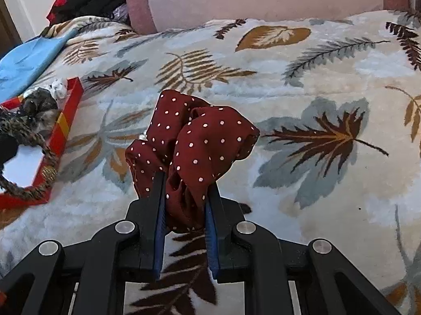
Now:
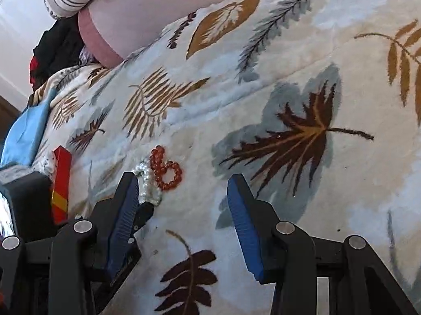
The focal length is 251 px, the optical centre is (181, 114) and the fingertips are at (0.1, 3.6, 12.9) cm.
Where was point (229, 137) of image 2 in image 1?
[272, 120]
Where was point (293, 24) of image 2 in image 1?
[337, 61]
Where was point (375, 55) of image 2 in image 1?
[398, 103]
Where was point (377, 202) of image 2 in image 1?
[388, 196]
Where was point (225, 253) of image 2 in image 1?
[262, 208]
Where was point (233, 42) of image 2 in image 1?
[282, 55]
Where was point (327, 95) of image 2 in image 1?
[357, 117]
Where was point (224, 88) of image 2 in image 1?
[270, 84]
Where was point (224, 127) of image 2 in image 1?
[265, 111]
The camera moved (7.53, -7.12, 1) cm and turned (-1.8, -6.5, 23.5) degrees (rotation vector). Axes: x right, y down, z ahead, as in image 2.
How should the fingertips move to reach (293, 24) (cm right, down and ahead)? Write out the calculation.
In image 1: (337, 61)
Lens distortion: too large to triangulate
Estimated depth ≈ 28.1 cm
Right of the camera ≈ 14.3 cm
Down from the camera ≈ -11.5 cm
From the fingertips = (right, down, depth) - fingertips = (14.3, -11.5, 28.1) - (0.1, 3.6, 12.9) = (14.2, -15.1, 15.2) cm
Would closing now pinch that exact spot? no
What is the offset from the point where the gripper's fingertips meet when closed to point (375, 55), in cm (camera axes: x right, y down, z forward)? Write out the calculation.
In image 1: (398, 103)
Lens distortion: too large to triangulate
Estimated depth ≈ 17.5 cm
Right of the camera ≈ 18.0 cm
Down from the camera ≈ -5.5 cm
From the fingertips = (right, down, depth) - fingertips = (18.0, -5.5, 17.5) - (0.1, 3.6, 12.9) = (17.9, -9.1, 4.6) cm
Would closing now pinch that exact spot? no
